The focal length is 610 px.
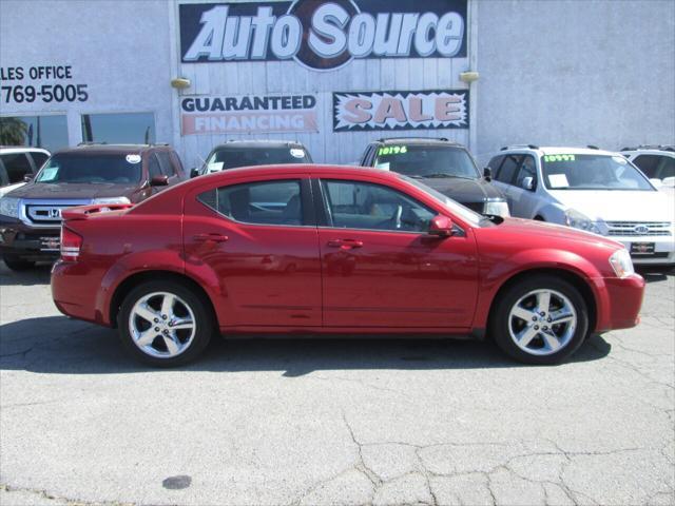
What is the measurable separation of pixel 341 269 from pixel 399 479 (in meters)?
1.84

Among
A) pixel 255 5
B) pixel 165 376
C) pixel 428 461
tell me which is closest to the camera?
pixel 428 461

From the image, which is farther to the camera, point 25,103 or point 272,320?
point 25,103

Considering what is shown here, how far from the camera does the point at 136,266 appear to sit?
475cm

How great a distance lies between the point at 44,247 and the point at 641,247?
7608mm

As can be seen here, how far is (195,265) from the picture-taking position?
476 centimetres

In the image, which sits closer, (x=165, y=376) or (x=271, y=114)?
(x=165, y=376)

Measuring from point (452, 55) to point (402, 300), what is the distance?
37.5 ft

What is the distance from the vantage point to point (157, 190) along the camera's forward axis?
31.3ft

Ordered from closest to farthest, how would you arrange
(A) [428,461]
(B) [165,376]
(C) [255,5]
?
(A) [428,461] → (B) [165,376] → (C) [255,5]

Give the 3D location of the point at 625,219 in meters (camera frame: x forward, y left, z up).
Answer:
(7.69, -3.61, 0.42)

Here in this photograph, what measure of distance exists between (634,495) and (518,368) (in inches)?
69.7

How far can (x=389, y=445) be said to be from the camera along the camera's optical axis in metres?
3.62

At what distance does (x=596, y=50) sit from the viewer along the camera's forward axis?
14945mm

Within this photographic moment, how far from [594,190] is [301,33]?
856 cm

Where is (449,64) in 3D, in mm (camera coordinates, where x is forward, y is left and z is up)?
(14781, -2701, 4527)

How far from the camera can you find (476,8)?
48.0 ft

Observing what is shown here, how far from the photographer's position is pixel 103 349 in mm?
5410

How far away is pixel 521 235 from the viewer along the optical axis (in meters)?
4.86

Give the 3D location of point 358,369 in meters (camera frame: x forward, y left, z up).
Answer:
(4.85, -0.16, -0.92)

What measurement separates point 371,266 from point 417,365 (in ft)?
3.00

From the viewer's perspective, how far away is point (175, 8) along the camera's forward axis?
14.5 meters

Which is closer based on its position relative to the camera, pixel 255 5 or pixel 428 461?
pixel 428 461
